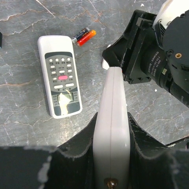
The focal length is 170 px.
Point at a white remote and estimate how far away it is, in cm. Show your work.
Pixel: (60, 77)
Opposite edges: (53, 35), (66, 116)
Span in pixels = √((66 - 53)² + (116 - 35)²) = 82 px
Actual span ≈ 13.2 cm
Distance from the camera = focal length · actual span / span in pixels = 170 · 13.2 / 82 = 27.4 cm
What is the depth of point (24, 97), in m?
0.26
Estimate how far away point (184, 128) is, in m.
0.50
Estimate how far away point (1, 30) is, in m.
0.24
